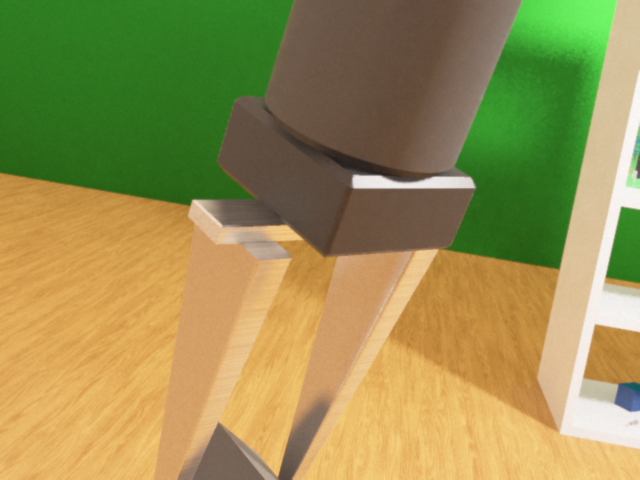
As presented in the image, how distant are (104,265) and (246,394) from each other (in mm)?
821

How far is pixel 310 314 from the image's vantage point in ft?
6.541

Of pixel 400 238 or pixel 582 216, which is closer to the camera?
pixel 400 238

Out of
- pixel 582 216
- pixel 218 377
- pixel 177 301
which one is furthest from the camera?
pixel 177 301

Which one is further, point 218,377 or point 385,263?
point 385,263

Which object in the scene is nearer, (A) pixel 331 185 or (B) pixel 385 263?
(A) pixel 331 185

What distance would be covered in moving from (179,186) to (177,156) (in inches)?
4.26

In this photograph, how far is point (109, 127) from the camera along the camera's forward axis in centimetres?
314.2

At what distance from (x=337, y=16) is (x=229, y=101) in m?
2.902

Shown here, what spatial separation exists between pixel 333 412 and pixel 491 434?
1.191 meters

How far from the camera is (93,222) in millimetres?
2617

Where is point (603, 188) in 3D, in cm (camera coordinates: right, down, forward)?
(48.5, -8.8, 149.3)

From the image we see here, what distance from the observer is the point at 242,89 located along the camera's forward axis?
306.5 cm

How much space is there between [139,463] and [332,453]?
286 mm

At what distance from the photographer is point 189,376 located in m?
0.273

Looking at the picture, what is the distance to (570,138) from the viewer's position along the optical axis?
2969 mm

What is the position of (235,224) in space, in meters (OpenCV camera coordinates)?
(-0.023, -0.004, 0.242)

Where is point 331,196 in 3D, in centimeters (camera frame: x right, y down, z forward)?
(0.3, -1.2, 23.4)

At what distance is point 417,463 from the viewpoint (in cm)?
129.1

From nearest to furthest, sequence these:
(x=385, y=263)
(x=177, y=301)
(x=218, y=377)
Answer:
1. (x=218, y=377)
2. (x=385, y=263)
3. (x=177, y=301)

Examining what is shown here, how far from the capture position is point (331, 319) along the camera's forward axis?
314 millimetres

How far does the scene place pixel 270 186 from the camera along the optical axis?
0.831ft

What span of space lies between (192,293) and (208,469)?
7.9 cm
